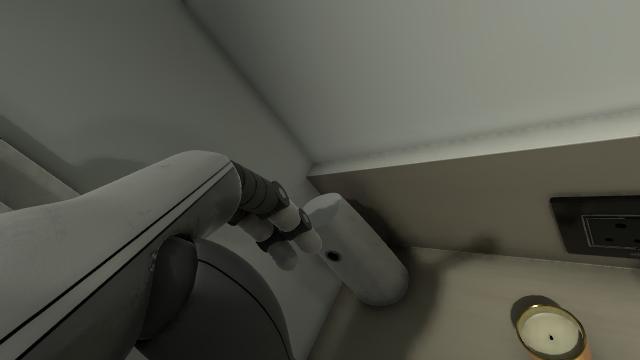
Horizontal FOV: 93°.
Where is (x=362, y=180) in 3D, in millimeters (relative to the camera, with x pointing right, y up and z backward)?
(59, -1, -422)

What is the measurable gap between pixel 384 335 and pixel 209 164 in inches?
14.95

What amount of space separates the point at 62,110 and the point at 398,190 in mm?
373

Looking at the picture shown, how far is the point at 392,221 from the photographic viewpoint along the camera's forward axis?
46.6 centimetres

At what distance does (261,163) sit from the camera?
17.16 inches

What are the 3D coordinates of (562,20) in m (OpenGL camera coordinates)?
(0.172, 0.113, -0.216)

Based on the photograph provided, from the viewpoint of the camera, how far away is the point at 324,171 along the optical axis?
1.513 feet

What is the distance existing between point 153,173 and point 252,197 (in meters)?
0.082

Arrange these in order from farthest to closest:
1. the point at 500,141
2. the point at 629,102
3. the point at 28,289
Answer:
the point at 500,141
the point at 629,102
the point at 28,289

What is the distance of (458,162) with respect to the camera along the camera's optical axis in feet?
1.041

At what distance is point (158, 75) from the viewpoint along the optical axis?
35.0 centimetres

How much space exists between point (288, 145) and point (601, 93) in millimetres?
356

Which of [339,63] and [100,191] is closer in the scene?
[100,191]

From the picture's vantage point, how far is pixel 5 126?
10.32 inches

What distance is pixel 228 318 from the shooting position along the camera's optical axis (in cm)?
9.5

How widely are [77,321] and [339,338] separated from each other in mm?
449

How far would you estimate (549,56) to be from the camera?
23.6 cm

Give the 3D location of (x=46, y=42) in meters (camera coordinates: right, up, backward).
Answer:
(-0.255, 0.128, -0.285)

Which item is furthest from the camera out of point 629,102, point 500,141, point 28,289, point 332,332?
point 332,332

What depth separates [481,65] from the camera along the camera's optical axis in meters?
0.265

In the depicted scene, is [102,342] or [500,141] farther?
[500,141]

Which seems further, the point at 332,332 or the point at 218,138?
the point at 332,332

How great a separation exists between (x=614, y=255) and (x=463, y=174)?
0.533ft
